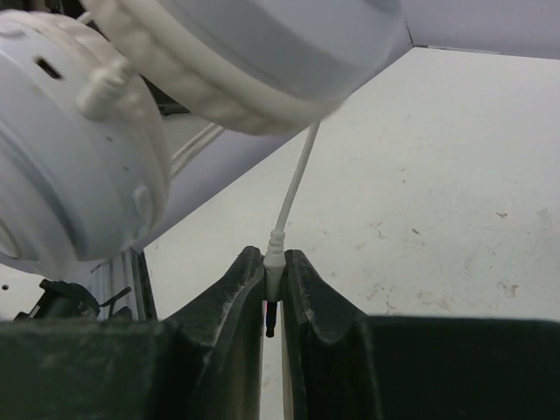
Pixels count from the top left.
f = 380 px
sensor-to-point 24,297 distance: 43 cm
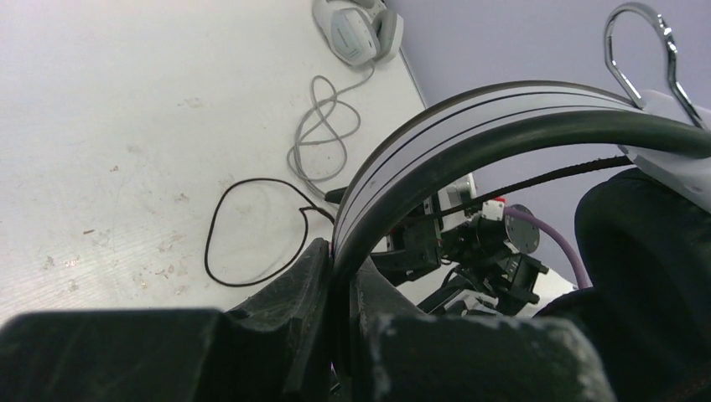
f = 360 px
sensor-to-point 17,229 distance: 43 cm
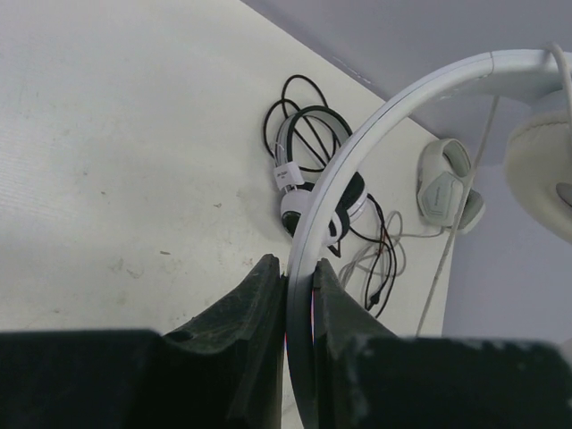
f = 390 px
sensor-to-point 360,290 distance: 67 cm
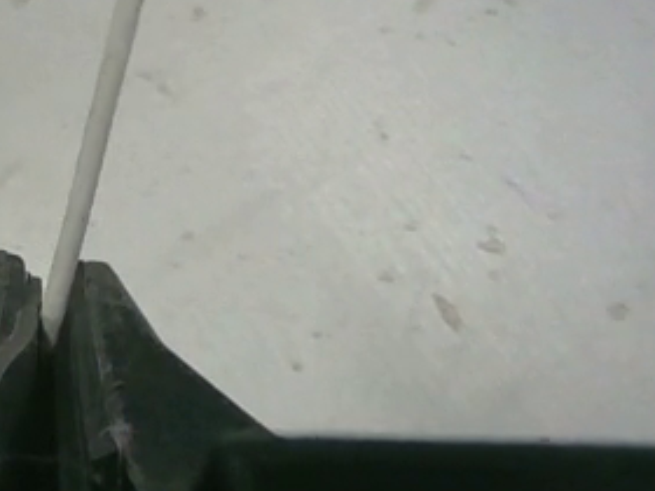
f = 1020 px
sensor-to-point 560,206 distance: 32 cm
